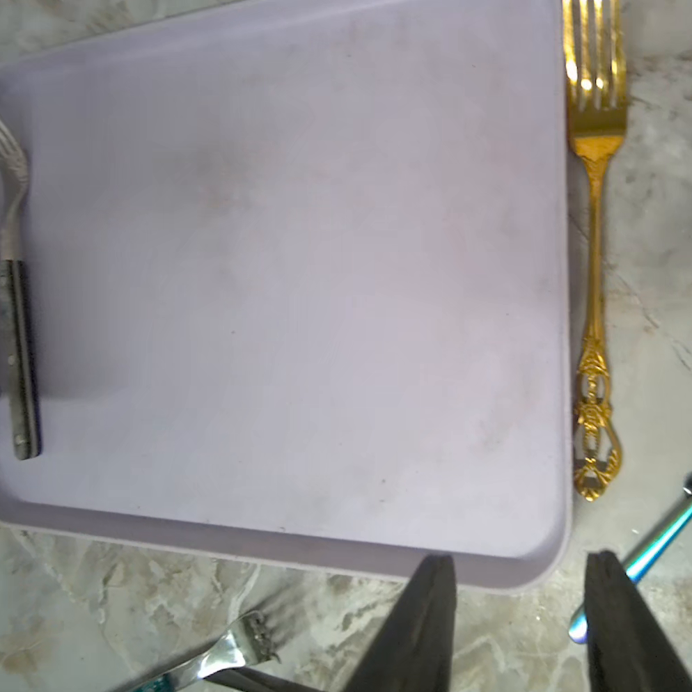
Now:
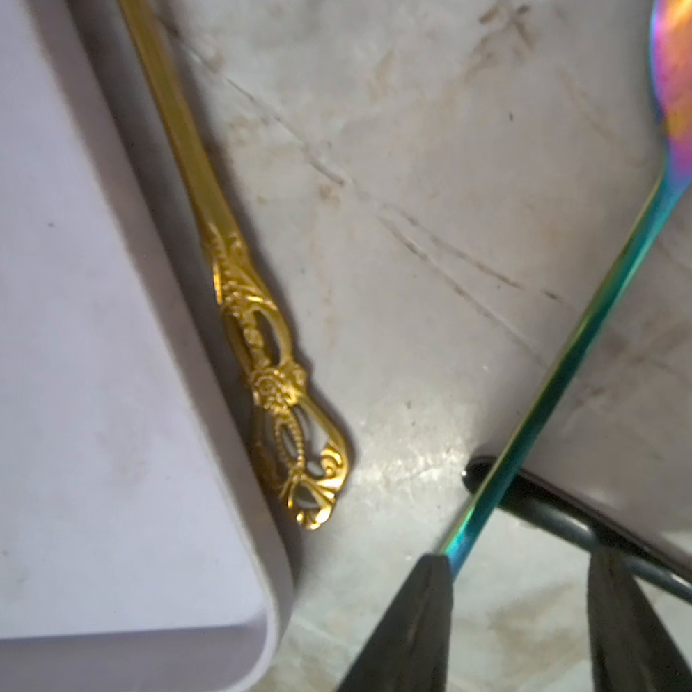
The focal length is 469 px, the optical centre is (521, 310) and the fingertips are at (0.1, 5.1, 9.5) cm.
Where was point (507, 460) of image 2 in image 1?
out of view
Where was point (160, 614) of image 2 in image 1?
[462, 541]
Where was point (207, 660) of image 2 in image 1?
[490, 574]
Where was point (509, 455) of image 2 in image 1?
out of view
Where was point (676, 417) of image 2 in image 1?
out of view
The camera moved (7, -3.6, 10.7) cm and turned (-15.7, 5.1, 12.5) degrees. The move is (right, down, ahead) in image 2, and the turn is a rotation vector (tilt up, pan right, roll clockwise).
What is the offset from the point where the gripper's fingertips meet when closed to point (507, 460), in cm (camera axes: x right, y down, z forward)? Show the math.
In image 1: out of view, so can't triangulate
Estimated depth: about 10.1 cm
Right of the camera: about -0.3 cm
Down from the camera: about 3.0 cm
From the fingertips = (right, down, depth) - fingertips = (-0.3, 3.0, 10.1) - (0.1, 5.1, 9.5) = (-0.4, -2.1, 0.6) cm
Between the fingers? maybe
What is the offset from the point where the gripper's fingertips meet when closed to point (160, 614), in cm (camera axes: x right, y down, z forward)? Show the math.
In image 1: (462, 541)
Lens distortion: small
Without the rotation = (462, 541) rotated by (15.7, -5.1, -12.5) degrees = (461, 410)
Shift in x = 461 - 160 = 301 px
Pixels from centre = 461 - 521 = -60 px
Depth = (focal length * move right - pixels from centre * move ahead) / shift = (469 * 7 - (-60) * 10.7) / 301 = (3283 - (-642)) / 301 = 3925 / 301 = 13.0 cm
Right of the camera: about -10.0 cm
Down from the camera: about 7.9 cm
From the fingertips = (right, down, depth) - fingertips = (-10.0, 7.9, 13.0) - (0.1, 5.1, 9.5) = (-10.1, 2.8, 3.5) cm
Between the fingers? no
